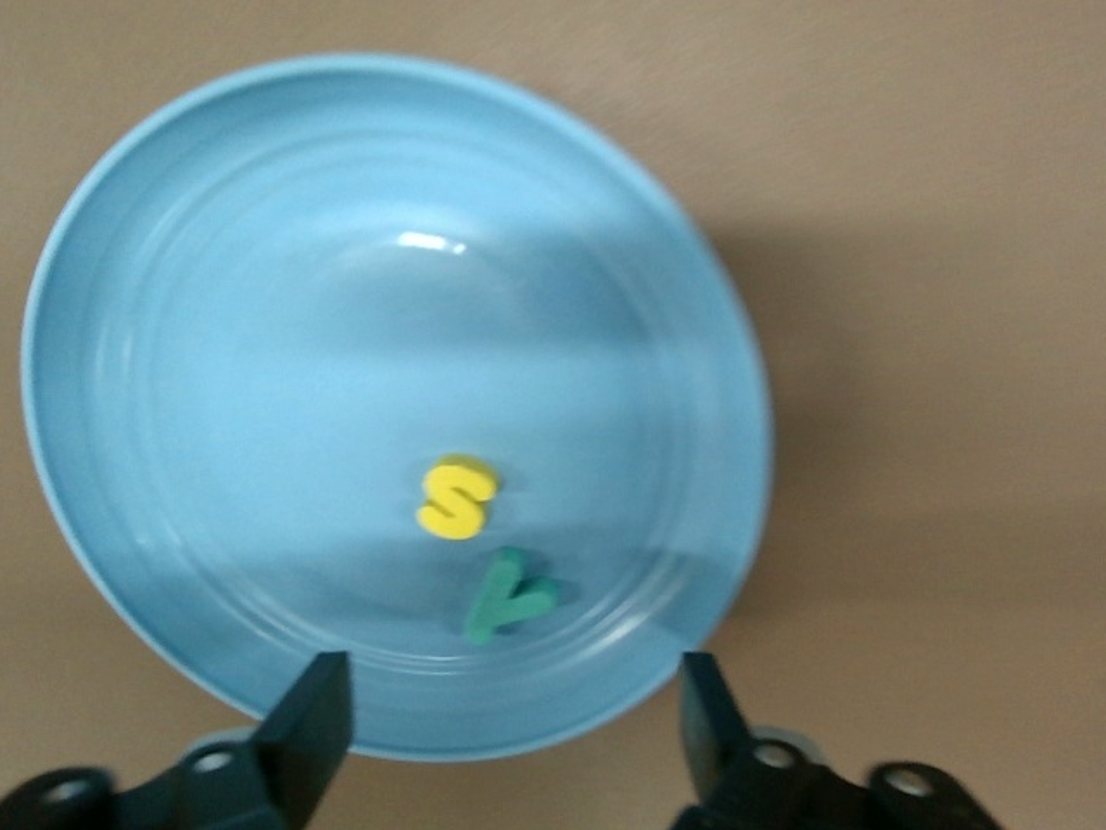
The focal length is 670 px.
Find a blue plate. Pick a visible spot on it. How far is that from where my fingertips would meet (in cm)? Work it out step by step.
Where the fingertips would meet: pixel (516, 676), depth ≈ 16.4 cm
Blue plate: pixel (158, 208), depth ≈ 16.7 cm
Forward = object depth - fingertip depth = 16.7 - 16.4 = 0.3 cm
Right of the fingertips ≈ -9.1 cm
Down from the fingertips ≈ -11.6 cm
Straight-line distance = √(forward² + right² + down²) = √(0.3² + (-9.1)² + (-11.6)²) = 14.7 cm
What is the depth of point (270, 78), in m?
0.147
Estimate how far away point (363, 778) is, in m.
0.248
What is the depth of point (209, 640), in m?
0.207
